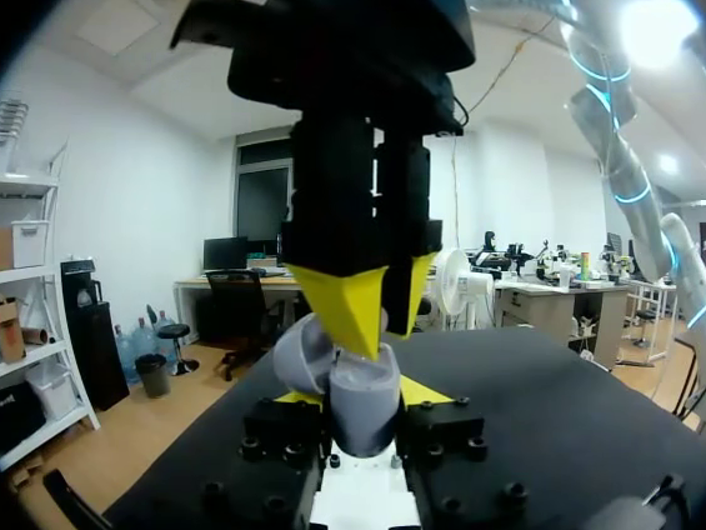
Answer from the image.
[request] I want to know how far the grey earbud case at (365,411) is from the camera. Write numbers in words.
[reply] Eight centimetres.
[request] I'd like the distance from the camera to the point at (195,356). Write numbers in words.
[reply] Two hundred thirteen centimetres.
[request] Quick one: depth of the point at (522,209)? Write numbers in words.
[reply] Two hundred forty centimetres.
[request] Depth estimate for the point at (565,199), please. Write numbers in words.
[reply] Two hundred thirty-three centimetres.
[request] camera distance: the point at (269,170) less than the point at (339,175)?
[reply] No.
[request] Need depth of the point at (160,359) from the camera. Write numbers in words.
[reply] One hundred forty-seven centimetres.
